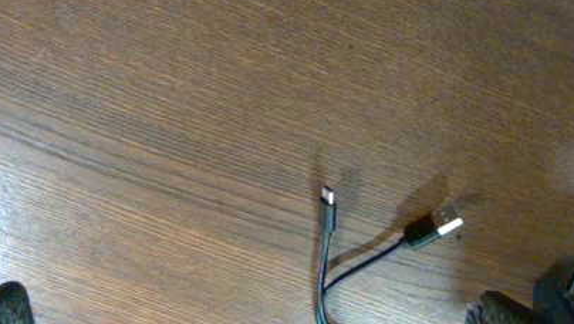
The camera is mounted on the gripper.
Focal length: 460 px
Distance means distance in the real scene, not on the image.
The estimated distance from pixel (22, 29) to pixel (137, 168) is nine centimetres.
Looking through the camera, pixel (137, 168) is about twenty-four centimetres away.
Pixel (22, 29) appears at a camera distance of twenty-two centimetres.
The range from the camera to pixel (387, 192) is twenty-four centimetres.
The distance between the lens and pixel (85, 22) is twenty-two centimetres.
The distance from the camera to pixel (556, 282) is twenty-six centimetres.
